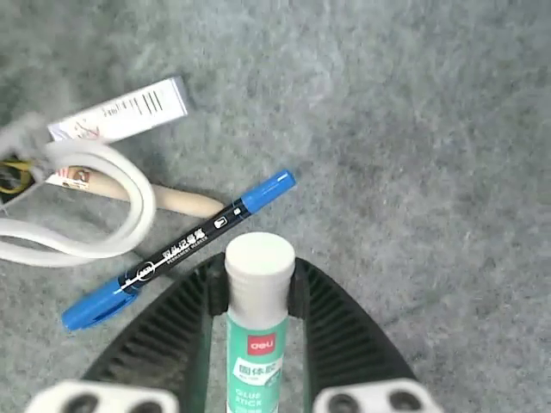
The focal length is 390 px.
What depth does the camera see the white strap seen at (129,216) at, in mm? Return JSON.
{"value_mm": 190}
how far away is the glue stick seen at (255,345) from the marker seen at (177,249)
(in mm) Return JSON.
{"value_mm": 86}
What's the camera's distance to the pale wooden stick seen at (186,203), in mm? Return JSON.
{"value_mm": 194}
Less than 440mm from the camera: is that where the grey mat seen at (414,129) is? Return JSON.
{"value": true}
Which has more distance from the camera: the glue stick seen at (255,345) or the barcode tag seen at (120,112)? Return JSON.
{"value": "barcode tag"}
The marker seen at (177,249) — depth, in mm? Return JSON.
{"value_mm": 197}
